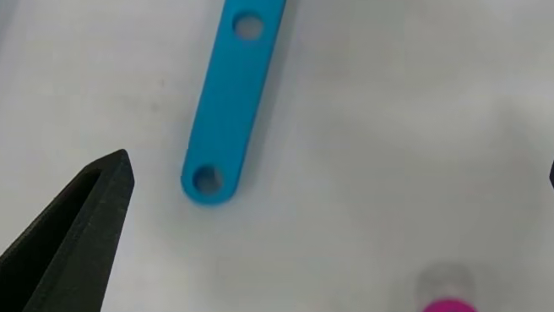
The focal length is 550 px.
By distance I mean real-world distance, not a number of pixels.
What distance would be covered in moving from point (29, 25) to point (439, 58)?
0.135 m

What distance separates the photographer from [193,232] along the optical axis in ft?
0.586

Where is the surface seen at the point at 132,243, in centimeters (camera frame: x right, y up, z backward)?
(-4.7, -2.8, -17.9)

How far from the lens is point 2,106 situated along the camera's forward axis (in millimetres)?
185

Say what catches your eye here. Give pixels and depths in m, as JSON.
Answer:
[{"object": "short blue strip", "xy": [246, 40], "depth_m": 0.175}]

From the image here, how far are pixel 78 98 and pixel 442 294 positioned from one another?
5.30 inches

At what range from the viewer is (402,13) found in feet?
0.597

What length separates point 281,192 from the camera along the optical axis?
7.03 inches

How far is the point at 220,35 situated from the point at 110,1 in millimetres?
41

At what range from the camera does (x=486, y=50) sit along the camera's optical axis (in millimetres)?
180

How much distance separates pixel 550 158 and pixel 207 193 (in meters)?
0.112

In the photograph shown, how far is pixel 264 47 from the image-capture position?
0.175 metres

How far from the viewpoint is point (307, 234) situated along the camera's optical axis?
0.177 m

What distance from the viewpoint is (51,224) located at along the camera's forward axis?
0.101m

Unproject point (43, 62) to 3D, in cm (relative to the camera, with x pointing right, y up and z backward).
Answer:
(-7.6, 3.0, -18.5)
